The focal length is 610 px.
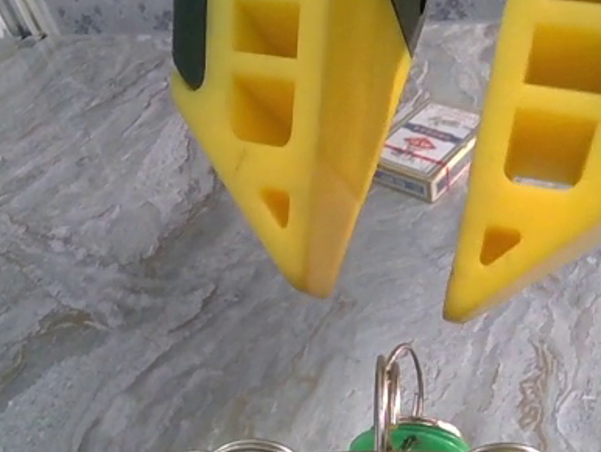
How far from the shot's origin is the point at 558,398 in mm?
269

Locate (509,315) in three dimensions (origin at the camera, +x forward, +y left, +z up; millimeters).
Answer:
(311, -110, -47)

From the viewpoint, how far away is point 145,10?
785 millimetres

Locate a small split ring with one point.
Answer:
(379, 396)

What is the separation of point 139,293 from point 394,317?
158 millimetres

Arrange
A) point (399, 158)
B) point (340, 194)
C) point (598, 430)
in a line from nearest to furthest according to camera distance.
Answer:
point (340, 194)
point (598, 430)
point (399, 158)

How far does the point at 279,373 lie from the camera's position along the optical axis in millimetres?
314

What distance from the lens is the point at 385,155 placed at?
409 millimetres

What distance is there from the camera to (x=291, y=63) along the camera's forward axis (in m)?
0.09

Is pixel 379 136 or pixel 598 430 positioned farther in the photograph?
pixel 598 430

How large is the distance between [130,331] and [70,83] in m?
0.36

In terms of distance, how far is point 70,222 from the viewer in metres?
0.45

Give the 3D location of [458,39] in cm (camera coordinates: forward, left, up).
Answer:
(56.0, -14.6, 17.1)

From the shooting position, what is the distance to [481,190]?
8.2cm

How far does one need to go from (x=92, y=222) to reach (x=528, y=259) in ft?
1.33

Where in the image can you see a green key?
(405, 440)

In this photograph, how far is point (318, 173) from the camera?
94 millimetres

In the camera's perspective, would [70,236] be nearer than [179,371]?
No

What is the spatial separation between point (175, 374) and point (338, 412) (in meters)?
0.09
